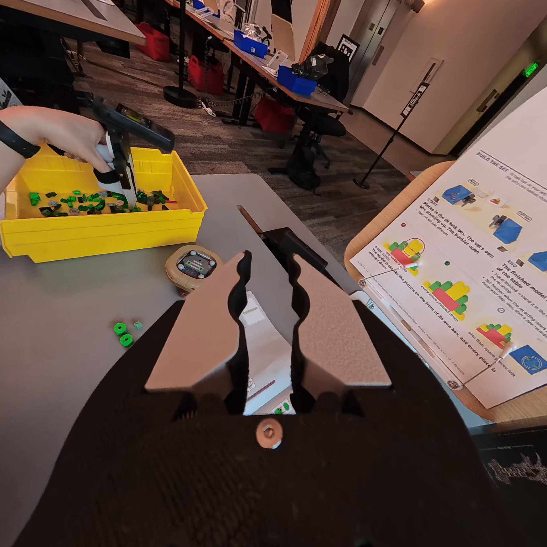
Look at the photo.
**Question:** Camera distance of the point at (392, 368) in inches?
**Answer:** 2.7

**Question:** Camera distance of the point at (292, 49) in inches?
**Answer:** 73.9

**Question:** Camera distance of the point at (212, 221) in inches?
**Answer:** 23.0

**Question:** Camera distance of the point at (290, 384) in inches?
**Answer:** 15.2

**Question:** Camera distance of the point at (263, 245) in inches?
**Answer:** 23.3

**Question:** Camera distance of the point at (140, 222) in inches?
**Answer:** 15.8

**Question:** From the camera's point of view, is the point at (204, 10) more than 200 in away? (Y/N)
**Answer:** N

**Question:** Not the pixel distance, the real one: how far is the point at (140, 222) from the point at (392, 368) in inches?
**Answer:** 17.5

